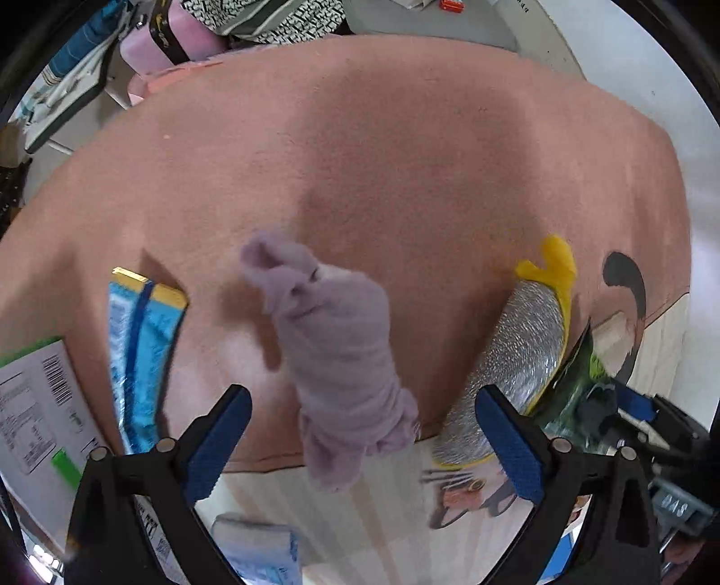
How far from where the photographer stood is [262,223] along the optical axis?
0.323 ft

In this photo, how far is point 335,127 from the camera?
0.094m

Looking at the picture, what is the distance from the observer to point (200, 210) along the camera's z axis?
0.094 m

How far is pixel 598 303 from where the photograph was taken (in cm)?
12.7

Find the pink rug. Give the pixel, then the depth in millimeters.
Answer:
(405,158), 99 millimeters

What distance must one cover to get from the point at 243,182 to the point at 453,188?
86 millimetres

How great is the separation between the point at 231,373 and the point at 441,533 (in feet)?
0.634

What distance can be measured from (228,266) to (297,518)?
0.497ft

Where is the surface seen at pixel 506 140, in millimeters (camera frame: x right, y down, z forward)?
(70, -79, 102)

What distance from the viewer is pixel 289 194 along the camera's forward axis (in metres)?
0.097

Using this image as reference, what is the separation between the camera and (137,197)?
0.288 ft

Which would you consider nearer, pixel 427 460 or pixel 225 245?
pixel 225 245

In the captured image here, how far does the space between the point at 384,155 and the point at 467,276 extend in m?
0.061

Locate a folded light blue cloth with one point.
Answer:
(260, 549)

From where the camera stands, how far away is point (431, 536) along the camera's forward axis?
0.151m

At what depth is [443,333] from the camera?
0.380 feet

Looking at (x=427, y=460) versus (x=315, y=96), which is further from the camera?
(x=427, y=460)

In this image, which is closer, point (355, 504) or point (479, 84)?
point (479, 84)

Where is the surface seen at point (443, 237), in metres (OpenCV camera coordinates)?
(0.034, -0.028, 0.108)
